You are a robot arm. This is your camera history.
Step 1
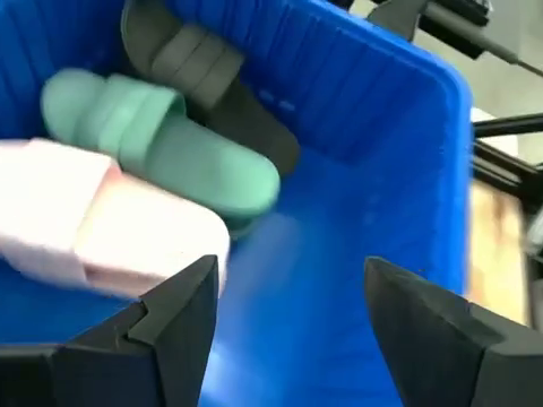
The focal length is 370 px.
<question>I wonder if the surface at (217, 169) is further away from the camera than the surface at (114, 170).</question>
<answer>yes</answer>
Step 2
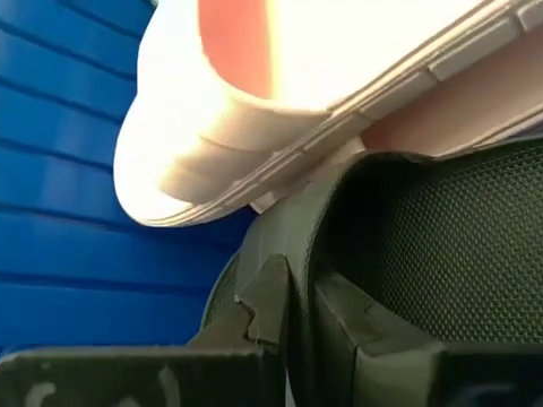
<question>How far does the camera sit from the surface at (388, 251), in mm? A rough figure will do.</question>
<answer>115 millimeters</answer>
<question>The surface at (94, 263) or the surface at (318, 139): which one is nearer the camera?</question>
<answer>the surface at (318, 139)</answer>
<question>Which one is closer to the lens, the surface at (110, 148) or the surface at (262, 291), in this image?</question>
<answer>the surface at (262, 291)</answer>
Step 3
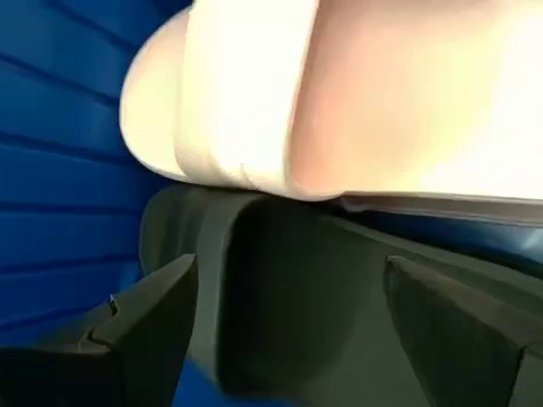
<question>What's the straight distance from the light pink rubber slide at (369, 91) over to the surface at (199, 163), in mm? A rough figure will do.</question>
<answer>81 millimeters</answer>
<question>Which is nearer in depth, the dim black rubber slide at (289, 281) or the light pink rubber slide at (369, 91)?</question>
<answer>the light pink rubber slide</answer>
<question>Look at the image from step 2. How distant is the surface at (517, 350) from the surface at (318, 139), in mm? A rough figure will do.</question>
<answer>99 millimeters</answer>
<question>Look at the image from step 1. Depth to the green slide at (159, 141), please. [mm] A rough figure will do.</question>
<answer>362 millimeters</answer>
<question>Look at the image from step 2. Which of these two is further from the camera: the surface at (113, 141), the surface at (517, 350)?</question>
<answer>the surface at (113, 141)</answer>
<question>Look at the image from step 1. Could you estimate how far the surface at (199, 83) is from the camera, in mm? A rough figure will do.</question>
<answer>392 millimeters</answer>
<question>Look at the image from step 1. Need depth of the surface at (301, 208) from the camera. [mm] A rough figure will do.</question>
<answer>500 millimeters</answer>
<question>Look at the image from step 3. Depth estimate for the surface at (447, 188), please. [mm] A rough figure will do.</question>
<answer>147 millimeters</answer>
